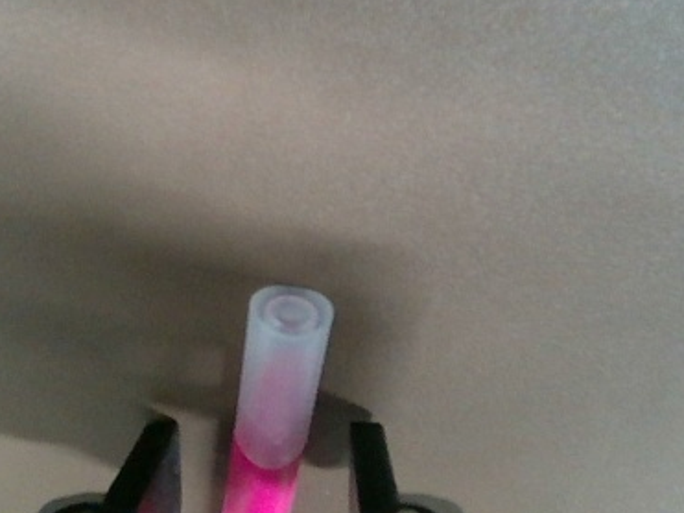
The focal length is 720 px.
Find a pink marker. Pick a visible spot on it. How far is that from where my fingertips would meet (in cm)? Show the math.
Where the fingertips would meet: pixel (264, 492), depth ≈ 16.4 cm
Pink marker: pixel (290, 320), depth ≈ 12.6 cm
Ahead = object depth - fingertip depth = 12.6 - 16.4 = -3.8 cm
Right of the fingertips ≈ 0.7 cm
Down from the fingertips ≈ -4.5 cm
Total distance = sqrt(ahead^2 + right^2 + down^2) = sqrt((-3.8)^2 + 0.7^2 + (-4.5)^2) = 5.9 cm
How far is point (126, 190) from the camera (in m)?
0.122
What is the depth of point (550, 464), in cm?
16.8
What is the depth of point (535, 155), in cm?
12.2
